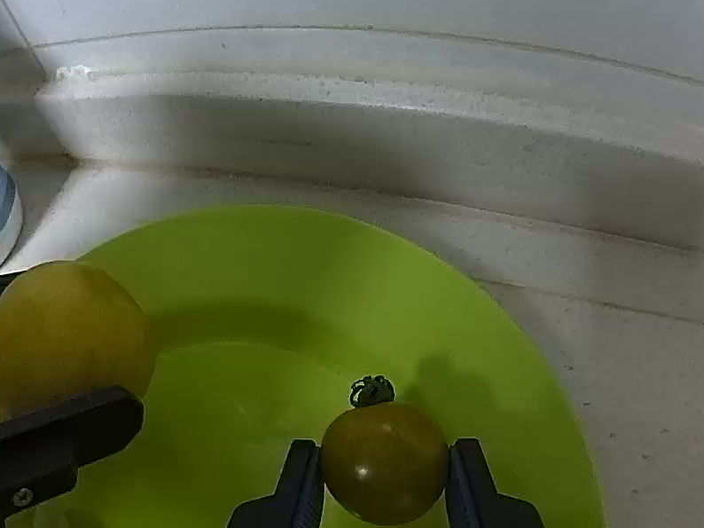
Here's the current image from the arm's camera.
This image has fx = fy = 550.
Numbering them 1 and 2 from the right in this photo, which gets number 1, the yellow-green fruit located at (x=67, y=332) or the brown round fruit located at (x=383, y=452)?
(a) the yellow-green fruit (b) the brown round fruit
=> b
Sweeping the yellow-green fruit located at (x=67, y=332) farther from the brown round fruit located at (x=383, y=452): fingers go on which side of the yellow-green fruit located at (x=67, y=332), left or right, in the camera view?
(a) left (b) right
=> b
